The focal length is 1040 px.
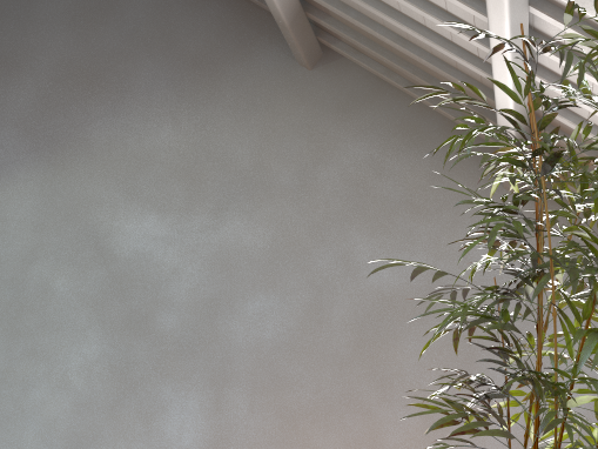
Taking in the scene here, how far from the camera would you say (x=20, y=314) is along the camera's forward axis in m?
8.63

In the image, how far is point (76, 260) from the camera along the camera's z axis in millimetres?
8642

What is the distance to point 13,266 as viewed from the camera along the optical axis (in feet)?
28.7

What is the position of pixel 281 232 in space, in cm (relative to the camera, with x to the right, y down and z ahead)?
(-14, 6, 833)

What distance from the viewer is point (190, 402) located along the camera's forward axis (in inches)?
320

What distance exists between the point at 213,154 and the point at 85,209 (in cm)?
114

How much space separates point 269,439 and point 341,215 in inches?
71.7

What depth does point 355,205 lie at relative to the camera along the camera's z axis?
8252mm

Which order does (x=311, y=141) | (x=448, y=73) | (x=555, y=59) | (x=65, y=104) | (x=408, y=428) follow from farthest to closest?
(x=65, y=104) > (x=311, y=141) > (x=408, y=428) > (x=448, y=73) > (x=555, y=59)

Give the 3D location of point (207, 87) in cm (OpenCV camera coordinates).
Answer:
(-75, -112, 880)

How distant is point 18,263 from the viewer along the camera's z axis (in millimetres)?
8744

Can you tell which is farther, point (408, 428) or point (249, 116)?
point (249, 116)

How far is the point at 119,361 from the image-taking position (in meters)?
8.34

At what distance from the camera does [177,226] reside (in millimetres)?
8532

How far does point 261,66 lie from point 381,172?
1.38 meters

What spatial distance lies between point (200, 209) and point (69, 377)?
5.49ft

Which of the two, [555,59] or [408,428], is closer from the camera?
[555,59]

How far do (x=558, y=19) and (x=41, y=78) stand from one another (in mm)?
5207

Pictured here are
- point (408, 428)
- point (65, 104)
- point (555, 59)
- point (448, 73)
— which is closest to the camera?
point (555, 59)

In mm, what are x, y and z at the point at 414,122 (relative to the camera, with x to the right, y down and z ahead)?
(922, -812, 8332)

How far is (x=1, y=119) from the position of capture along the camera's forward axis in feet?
30.0

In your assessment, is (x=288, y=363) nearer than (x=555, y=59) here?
No

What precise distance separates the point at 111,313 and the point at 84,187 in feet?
3.59
